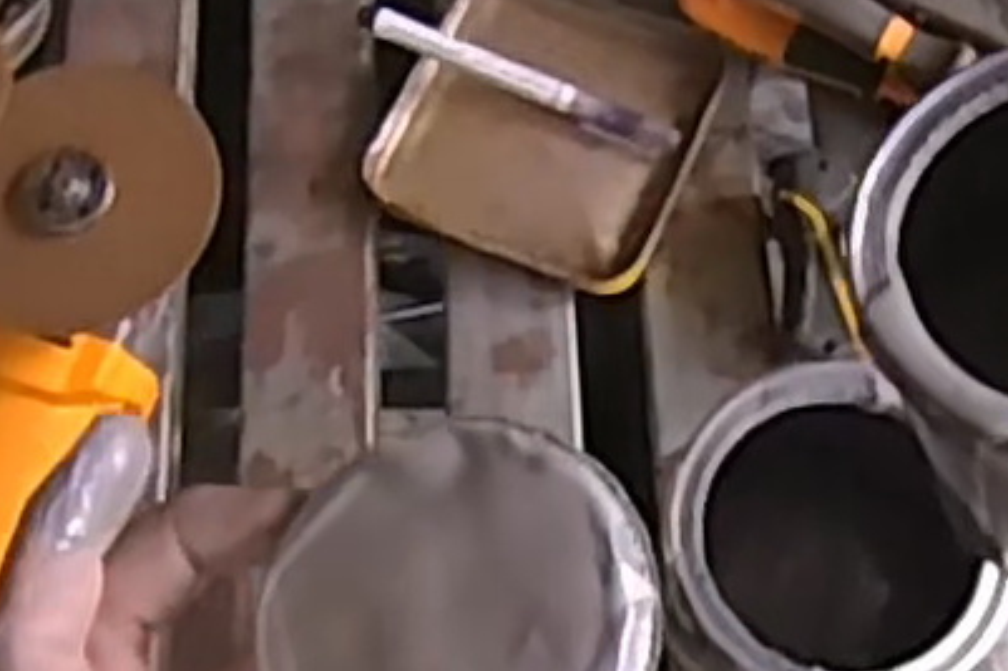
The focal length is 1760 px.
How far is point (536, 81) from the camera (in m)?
0.689
